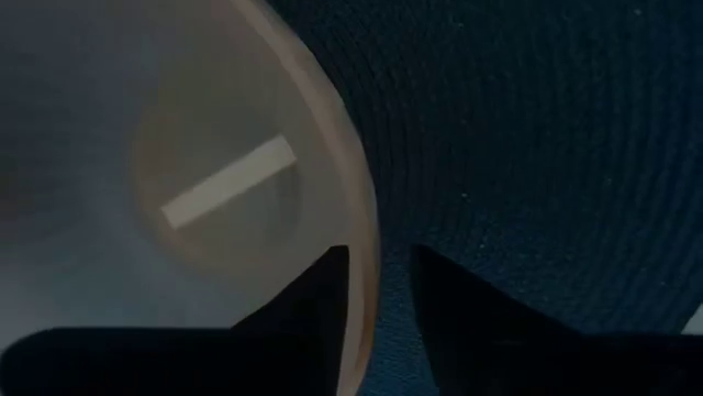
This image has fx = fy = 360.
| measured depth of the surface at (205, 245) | 16.9 centimetres. |
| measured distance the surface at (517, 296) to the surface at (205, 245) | 13.7 centimetres. |
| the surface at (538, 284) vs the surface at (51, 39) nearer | The surface at (538, 284). |
